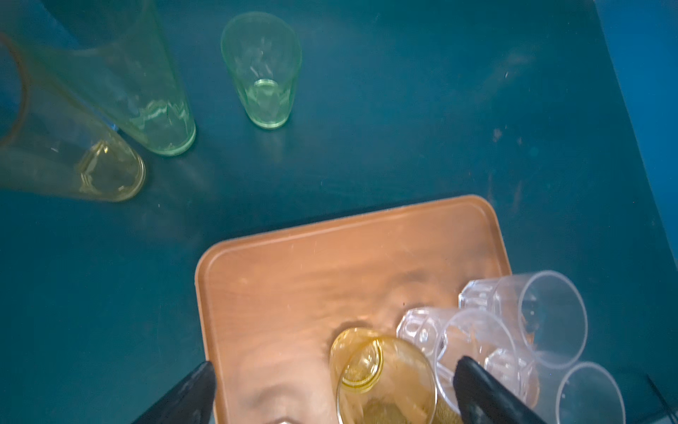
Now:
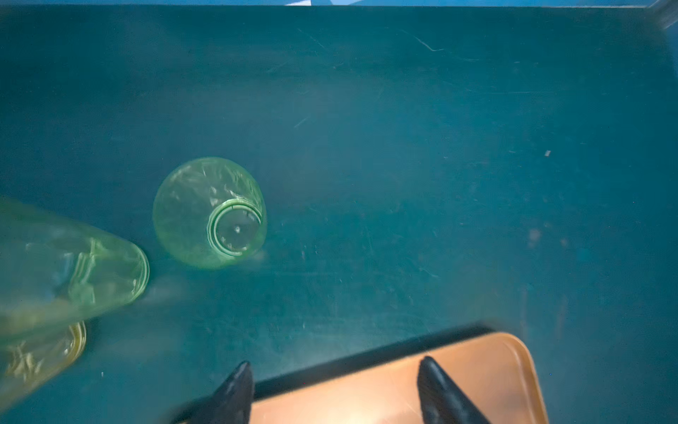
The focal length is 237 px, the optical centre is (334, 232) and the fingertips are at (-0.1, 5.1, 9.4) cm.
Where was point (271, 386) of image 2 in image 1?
[297, 224]
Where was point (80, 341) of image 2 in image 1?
[140, 179]
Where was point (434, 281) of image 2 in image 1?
[422, 160]
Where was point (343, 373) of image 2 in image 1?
[355, 215]
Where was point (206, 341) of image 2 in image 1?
[243, 188]
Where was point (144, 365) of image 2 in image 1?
[193, 202]
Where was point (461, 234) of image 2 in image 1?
[442, 128]
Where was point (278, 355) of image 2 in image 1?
[302, 203]
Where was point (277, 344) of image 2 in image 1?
[300, 195]
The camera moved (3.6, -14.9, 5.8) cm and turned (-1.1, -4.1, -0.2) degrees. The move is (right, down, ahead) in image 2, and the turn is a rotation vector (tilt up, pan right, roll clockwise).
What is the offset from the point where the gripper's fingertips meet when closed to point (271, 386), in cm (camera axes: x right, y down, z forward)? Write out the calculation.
In image 1: (297, 224)
Lens distortion: small, but non-square pixels can throw off triangulation
Depth ~ 22.6 cm
Right of the camera ~ -6.0 cm
Down from the camera ~ 13.6 cm
Offset = (right, down, depth) - fingertips = (-6.0, 13.6, 22.6) - (-0.1, 5.1, 9.4) = (-5.9, 8.5, 13.2) cm
Between the fingers? no
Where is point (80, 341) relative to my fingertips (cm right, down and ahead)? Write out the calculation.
In image 1: (140, 179)
Lens distortion: small
Corrected for the turn = (140, 179) rotated by (1.1, 4.1, 0.2) degrees = (166, 177)
Parallax in y = 177 - 341 = -164 px
Pixels from centre = 177 - 232 = -55 px
Depth = (focal length * move down - pixels from centre * move ahead) / parallax = (237 * (-14.9) - (-55) * 5.8) / (-164) = (-3531.3 - (-319)) / (-164) = -3212.3 / (-164) = 19.6 cm
Right of the camera ~ -21.1 cm
Down from the camera ~ 8.3 cm
Offset = (right, down, depth) - fingertips = (-21.1, 8.3, 19.6) - (-0.1, 5.1, 9.4) = (-21.0, 3.2, 10.2) cm
Between the fingers? no
